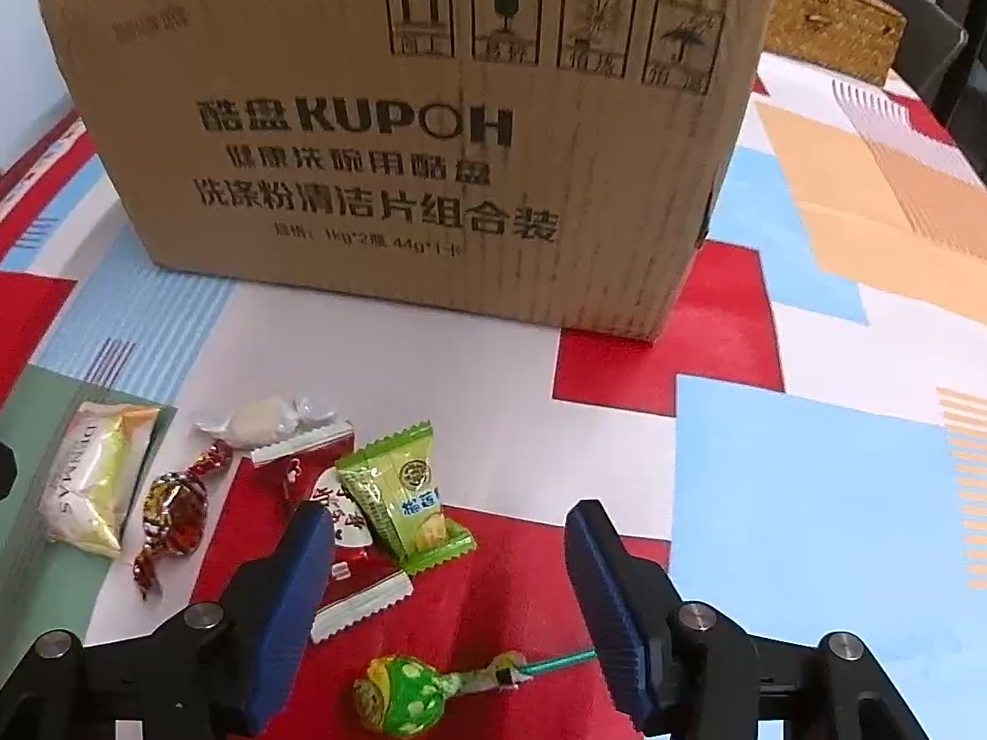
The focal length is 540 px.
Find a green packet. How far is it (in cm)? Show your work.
Position in the image: (389, 480)
Edge pixels: (380, 439), (433, 566)
Size in the image = sqrt((433 - 380)^2 + (566 - 439)^2) = 138 px
True size: about 4.2 cm
Distance from the camera = focal length * true size / size in the image = 540 * 4.2 / 138 = 16.4 cm
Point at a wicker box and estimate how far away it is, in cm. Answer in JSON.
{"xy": [831, 23], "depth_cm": 35.0}
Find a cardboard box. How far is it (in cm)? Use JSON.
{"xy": [477, 93], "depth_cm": 12.9}
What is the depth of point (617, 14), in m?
0.100
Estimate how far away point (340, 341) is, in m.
0.211
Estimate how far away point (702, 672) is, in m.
0.063
